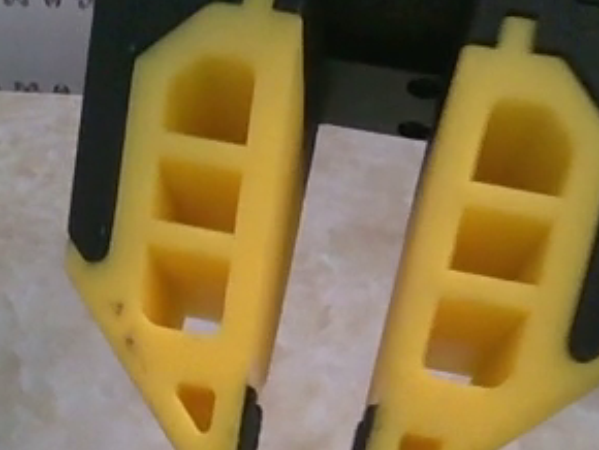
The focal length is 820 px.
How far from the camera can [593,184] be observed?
0.10 metres

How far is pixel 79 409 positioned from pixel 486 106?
292mm

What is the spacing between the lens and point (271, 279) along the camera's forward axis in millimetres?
104

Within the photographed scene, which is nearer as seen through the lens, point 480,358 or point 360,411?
point 480,358

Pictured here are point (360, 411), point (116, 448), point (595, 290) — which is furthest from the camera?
point (360, 411)

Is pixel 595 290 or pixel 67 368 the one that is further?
pixel 67 368

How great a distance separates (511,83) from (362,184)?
17.00 inches

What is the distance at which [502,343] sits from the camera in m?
0.10

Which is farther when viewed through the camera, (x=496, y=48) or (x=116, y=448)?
(x=116, y=448)

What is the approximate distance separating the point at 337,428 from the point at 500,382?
264 millimetres

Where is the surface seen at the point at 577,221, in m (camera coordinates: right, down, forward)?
(0.032, 0.000, 0.096)

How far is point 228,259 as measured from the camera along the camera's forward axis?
100 mm

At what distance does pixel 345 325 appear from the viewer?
1.347 ft

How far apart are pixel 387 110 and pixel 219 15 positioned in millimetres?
55

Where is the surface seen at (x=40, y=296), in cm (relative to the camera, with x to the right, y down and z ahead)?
(-13.3, 3.7, 41.0)

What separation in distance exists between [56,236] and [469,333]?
0.39 meters

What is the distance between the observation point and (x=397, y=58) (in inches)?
5.48

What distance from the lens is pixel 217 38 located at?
10.1 cm

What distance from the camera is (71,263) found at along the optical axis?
0.10 m

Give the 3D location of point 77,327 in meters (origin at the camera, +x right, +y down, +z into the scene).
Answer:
(-0.109, 0.050, 0.392)

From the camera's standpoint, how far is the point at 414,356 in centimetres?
9.8

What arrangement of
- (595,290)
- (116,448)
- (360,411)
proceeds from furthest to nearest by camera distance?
(360,411) > (116,448) > (595,290)
